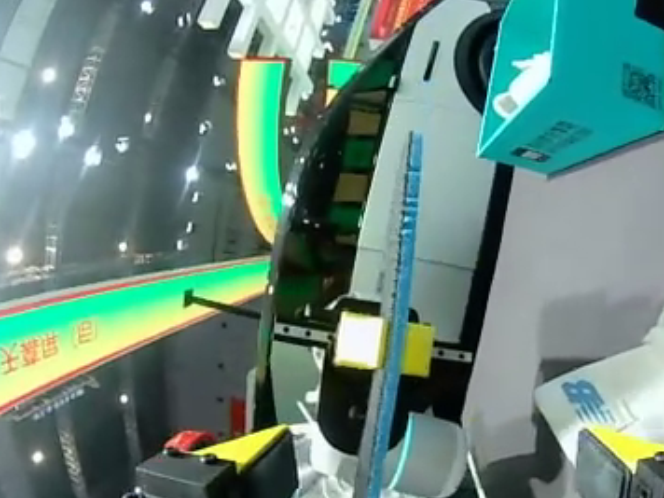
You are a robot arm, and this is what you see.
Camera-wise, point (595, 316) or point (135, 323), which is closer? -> Point (595, 316).
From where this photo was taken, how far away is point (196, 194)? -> 671 centimetres.
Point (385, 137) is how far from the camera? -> 265 centimetres.
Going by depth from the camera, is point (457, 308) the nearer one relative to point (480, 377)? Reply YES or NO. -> NO.
